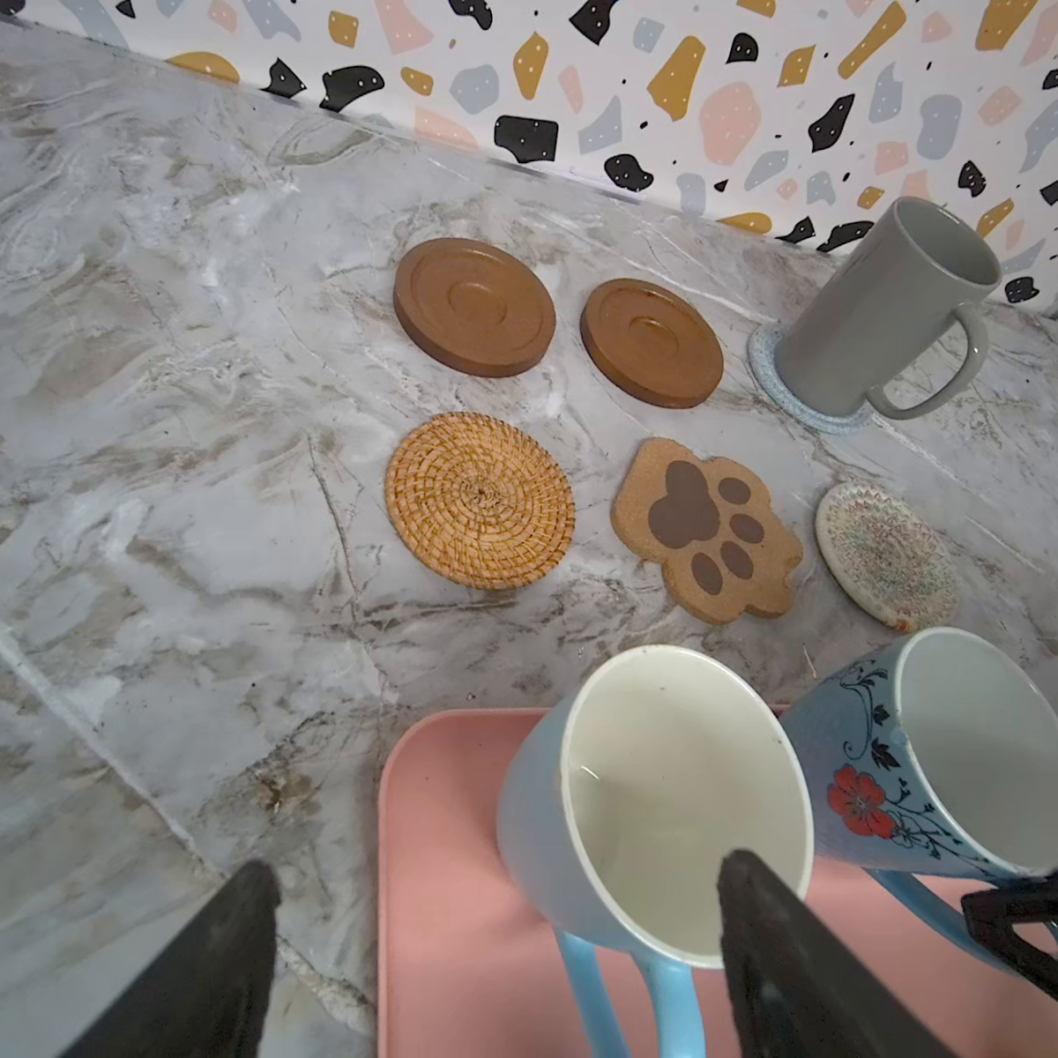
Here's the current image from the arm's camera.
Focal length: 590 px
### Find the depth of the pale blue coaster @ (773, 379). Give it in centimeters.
I'd estimate 44.9 centimeters.

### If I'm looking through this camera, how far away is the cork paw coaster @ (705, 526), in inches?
14.1 inches.

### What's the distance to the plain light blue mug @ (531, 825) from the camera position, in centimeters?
Close to 18.5 centimeters.

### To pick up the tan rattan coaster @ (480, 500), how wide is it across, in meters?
About 0.107 meters.

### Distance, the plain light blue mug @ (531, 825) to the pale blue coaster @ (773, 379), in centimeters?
I'd say 38.7 centimeters.

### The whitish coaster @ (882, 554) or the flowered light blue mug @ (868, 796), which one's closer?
The flowered light blue mug, I think.

